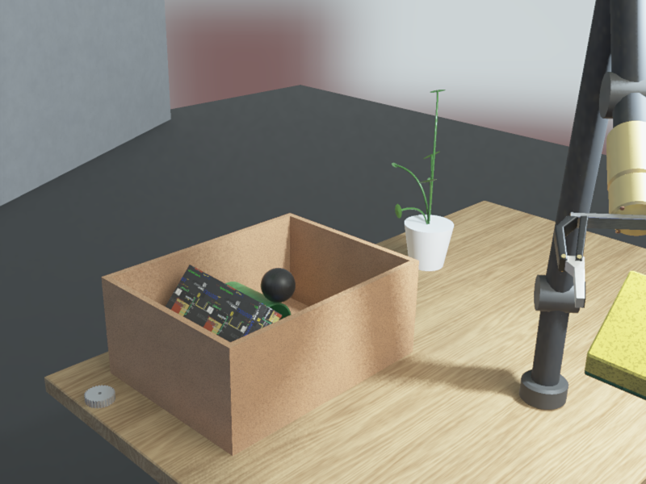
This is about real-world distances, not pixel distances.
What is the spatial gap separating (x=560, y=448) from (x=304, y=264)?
57.0 cm

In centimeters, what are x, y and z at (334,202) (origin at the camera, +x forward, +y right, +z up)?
(464.4, 6.6, 22.2)

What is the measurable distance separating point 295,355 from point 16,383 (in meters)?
2.028

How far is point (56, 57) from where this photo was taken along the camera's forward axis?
4811 millimetres

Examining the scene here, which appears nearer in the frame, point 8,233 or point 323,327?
point 323,327

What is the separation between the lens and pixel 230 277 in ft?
4.705

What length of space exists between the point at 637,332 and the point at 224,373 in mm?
544

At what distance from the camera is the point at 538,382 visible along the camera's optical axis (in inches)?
48.79

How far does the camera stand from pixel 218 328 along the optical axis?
1230 millimetres

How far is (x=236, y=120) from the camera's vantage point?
631.9cm

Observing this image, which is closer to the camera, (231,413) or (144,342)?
(231,413)

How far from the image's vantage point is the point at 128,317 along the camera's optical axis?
1.220 meters

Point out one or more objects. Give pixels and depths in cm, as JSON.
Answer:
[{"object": "gear", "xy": [99, 397], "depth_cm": 122.6}]

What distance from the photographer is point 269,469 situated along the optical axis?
1098 millimetres

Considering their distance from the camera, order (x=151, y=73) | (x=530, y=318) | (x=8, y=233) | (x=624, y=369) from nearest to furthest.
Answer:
1. (x=624, y=369)
2. (x=530, y=318)
3. (x=8, y=233)
4. (x=151, y=73)

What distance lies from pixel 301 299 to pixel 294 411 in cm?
37.4

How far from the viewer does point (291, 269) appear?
1540 mm

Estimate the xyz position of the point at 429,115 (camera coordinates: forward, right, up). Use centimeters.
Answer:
(657.8, 86.0, 101.6)
